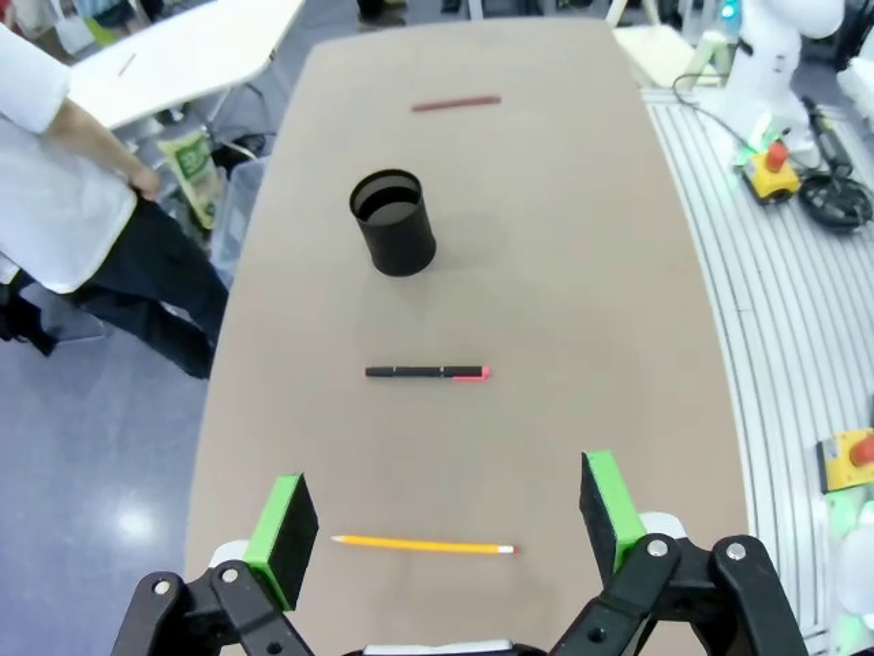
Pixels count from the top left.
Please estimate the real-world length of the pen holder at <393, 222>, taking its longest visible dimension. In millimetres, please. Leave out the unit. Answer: 130
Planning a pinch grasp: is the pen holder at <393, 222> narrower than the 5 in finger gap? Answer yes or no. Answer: Yes
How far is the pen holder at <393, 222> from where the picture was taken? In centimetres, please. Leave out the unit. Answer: 56
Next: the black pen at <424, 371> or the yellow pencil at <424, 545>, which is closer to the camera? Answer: yellow pencil
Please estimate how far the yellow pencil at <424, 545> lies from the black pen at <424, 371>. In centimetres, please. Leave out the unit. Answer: 18
